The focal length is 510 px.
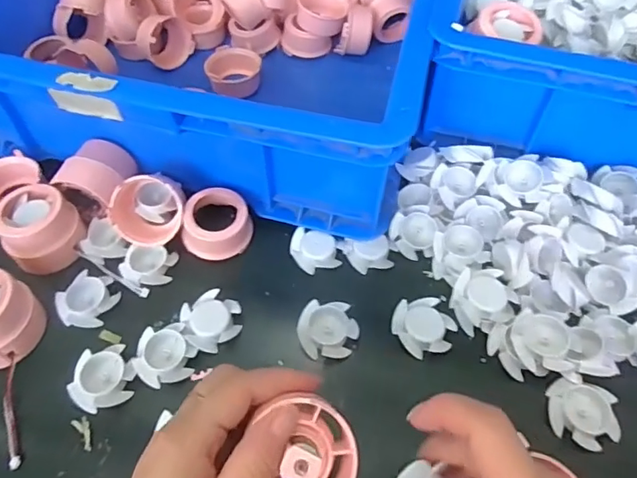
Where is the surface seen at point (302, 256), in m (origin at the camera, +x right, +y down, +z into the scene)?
(-0.012, 0.012, 0.395)

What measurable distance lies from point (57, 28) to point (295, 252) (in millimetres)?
344

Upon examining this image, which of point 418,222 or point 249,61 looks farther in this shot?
point 249,61

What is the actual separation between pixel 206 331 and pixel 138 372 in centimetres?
4.9

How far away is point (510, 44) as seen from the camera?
361 millimetres

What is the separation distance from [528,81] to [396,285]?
7.10 inches

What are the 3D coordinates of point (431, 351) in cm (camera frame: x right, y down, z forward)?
(7.5, 7.3, 35.8)

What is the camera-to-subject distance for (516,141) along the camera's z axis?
425mm

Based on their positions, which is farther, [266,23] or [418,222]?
[266,23]

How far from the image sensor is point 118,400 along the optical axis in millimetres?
342

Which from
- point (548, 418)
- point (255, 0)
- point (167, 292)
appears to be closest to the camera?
point (548, 418)

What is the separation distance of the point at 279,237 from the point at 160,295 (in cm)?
9.9

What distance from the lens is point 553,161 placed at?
1.341 feet

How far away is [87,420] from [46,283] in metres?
0.141

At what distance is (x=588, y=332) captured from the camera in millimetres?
345

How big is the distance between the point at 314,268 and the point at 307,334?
0.054m

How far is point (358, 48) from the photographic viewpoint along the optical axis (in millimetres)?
508

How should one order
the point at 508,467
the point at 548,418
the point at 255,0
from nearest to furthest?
1. the point at 508,467
2. the point at 548,418
3. the point at 255,0

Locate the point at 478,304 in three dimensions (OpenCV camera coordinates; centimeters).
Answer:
(10.8, 4.3, 35.9)

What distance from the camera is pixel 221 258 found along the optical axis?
39.8 centimetres

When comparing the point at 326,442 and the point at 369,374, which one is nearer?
the point at 326,442

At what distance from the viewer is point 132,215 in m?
0.396

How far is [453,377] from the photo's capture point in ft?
1.170
